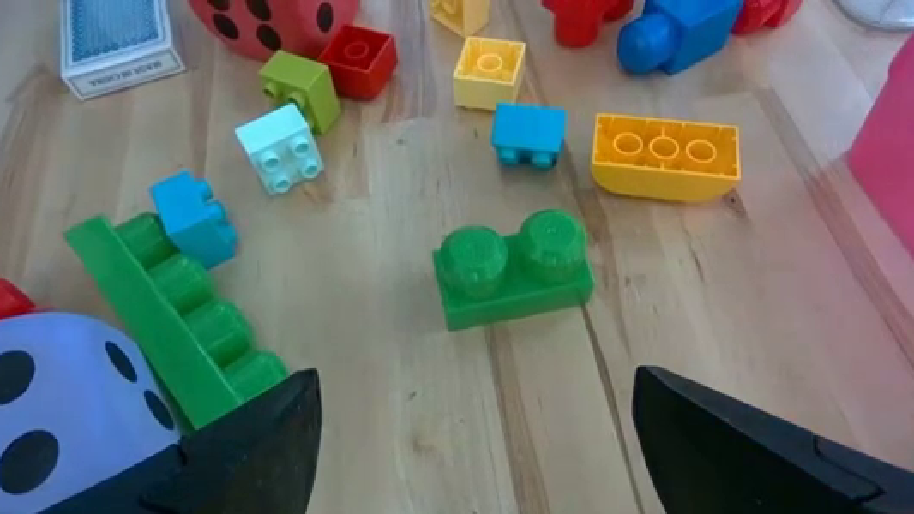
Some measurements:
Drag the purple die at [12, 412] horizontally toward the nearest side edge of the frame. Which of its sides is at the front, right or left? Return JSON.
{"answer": "left"}
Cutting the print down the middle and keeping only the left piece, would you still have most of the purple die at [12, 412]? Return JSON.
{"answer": "yes"}
